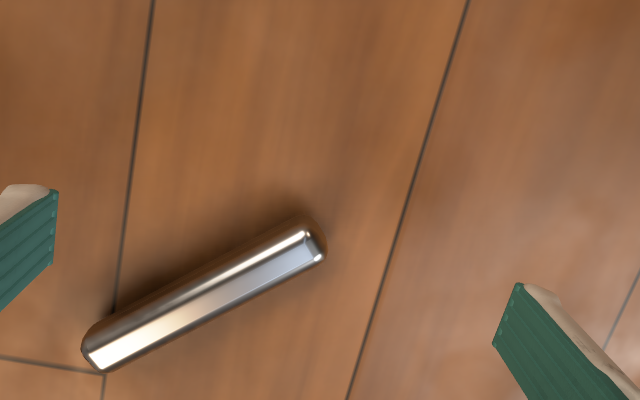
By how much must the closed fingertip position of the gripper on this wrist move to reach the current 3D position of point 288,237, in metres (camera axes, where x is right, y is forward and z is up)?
(-0.002, 0.014, 0.010)

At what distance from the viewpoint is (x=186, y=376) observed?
0.220 metres

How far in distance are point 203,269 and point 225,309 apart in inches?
0.65

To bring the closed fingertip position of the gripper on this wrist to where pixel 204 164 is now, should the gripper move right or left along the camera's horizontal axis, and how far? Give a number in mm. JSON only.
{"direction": "left", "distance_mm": 32}

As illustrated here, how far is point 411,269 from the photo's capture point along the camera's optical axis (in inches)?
8.22

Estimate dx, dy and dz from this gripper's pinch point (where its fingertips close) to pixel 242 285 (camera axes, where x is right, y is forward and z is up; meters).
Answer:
(-0.018, 0.017, -0.007)

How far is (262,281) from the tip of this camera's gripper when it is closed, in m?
0.021

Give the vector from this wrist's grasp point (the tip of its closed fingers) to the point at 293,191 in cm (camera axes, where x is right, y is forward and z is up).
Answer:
(0.0, 2.5, 2.6)

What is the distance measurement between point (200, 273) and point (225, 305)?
0.57 inches

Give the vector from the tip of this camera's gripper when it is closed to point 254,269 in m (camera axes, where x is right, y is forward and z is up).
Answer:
(-0.014, 0.015, -0.001)

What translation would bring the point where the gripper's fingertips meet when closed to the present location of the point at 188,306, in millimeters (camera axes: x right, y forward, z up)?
(-37, 19, -15)

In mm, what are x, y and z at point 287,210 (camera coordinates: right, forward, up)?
(-12, 198, -4)

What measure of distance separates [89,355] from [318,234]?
95mm

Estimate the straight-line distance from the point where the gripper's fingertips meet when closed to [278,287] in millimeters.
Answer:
40

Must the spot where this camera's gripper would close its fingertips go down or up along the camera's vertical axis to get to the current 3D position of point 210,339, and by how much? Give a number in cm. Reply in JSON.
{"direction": "down", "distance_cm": 3.3}

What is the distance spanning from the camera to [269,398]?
226 mm

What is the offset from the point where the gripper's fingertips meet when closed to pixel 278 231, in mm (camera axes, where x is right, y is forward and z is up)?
(-5, 18, 12)

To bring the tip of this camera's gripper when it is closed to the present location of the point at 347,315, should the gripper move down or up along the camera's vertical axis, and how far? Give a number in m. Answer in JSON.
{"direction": "down", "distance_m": 0.024}

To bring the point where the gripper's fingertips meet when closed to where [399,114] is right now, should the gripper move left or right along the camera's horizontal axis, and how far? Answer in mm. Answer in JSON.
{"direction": "right", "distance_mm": 37}

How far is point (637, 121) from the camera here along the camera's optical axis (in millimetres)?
193
